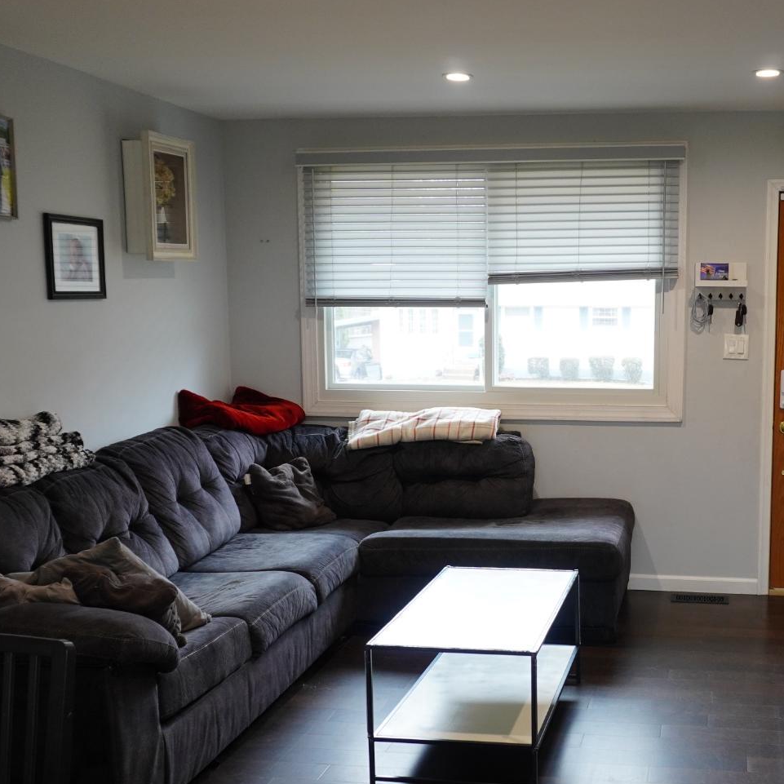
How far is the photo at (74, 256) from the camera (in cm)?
459.6
